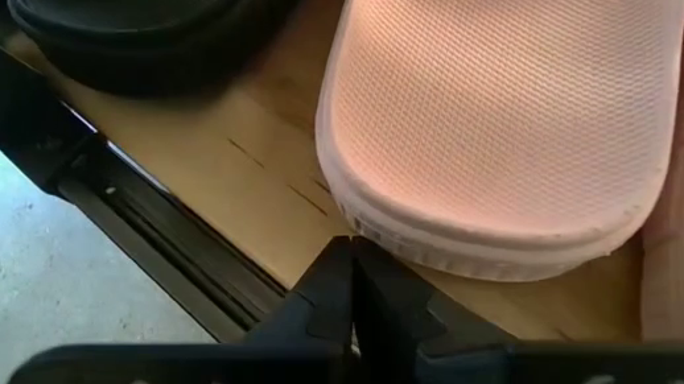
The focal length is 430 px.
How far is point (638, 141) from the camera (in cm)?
8.6
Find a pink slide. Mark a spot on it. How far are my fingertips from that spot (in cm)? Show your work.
Where the fingertips would meet: at (356, 253), depth ~ 10.9 cm
Pink slide: at (505, 99), depth ~ 9.5 cm
Ahead = object depth - fingertip depth = 9.5 - 10.9 = -1.4 cm
Right of the fingertips ~ 3.2 cm
Down from the fingertips ~ -3.6 cm
Straight-line distance = sqrt(ahead**2 + right**2 + down**2) = sqrt((-1.4)**2 + 3.2**2 + (-3.6)**2) = 5.0 cm
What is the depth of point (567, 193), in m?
0.085
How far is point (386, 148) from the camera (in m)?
0.093
